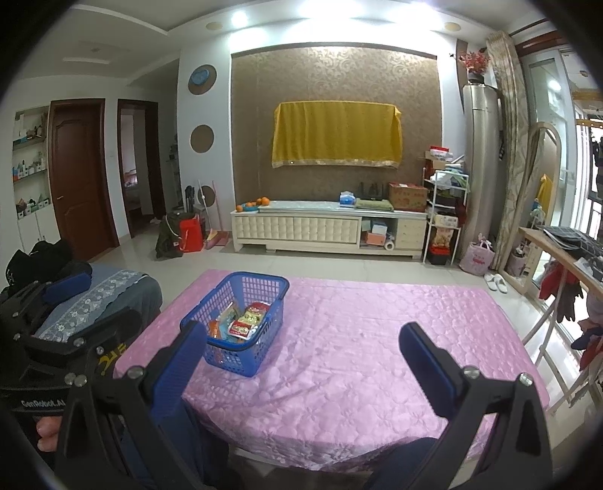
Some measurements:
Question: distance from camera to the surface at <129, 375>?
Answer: 0.2 ft

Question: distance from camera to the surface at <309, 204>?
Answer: 6.5 ft

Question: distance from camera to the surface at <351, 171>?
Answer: 6.5 ft

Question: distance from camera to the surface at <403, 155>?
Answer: 6.0 ft

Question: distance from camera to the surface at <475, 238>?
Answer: 5.3 ft

